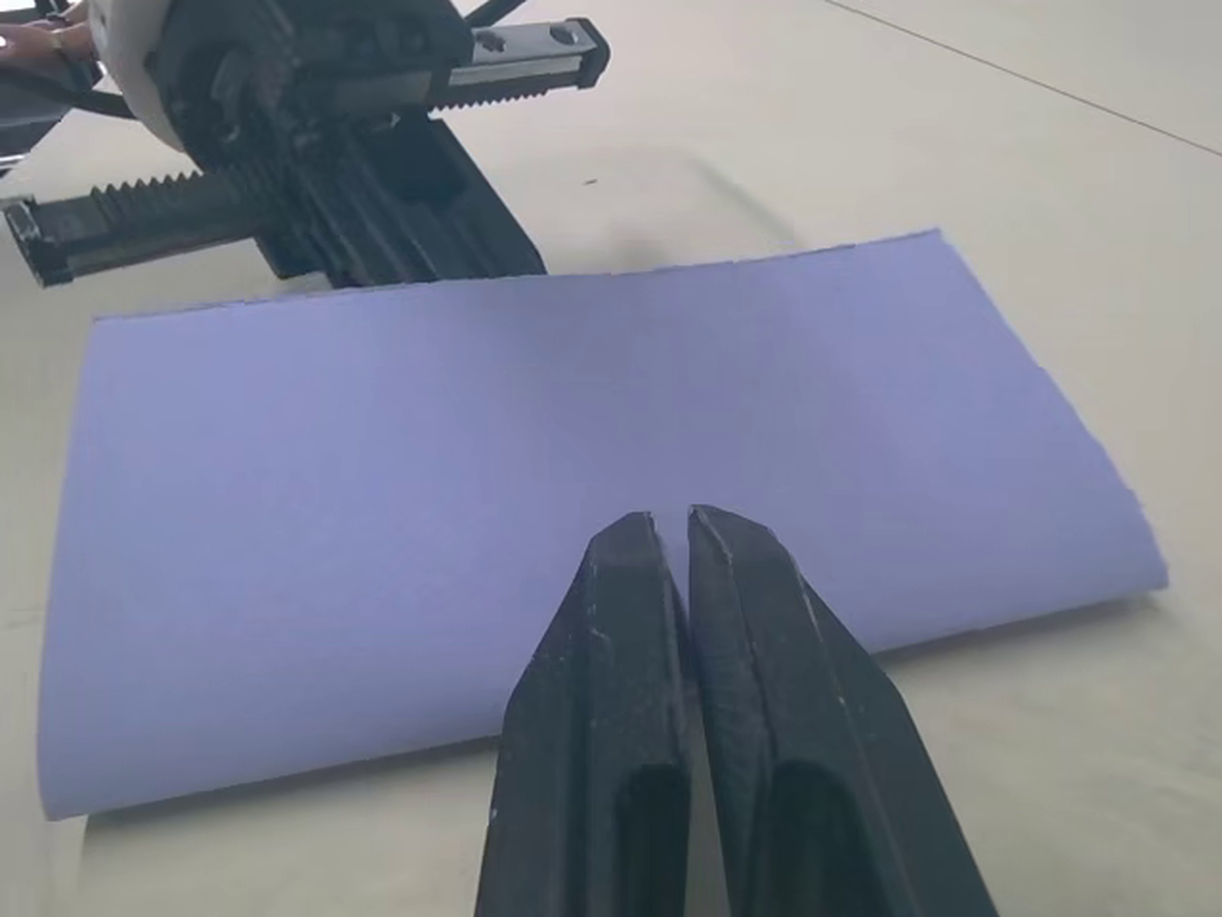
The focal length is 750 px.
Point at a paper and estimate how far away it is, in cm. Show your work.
Location: (337, 501)
Endpoints: (55, 574), (1048, 381)
Size in pixels = √((1048 − 55)² + (574 − 381)²) = 1012 px
Real size ≈ 15.0 cm
Depth = focal length × real size / size in pixels = 750 × 15.0 / 1012 = 11.1 cm
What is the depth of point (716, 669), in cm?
6.9
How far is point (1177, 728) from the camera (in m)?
0.100
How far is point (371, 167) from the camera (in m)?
0.141
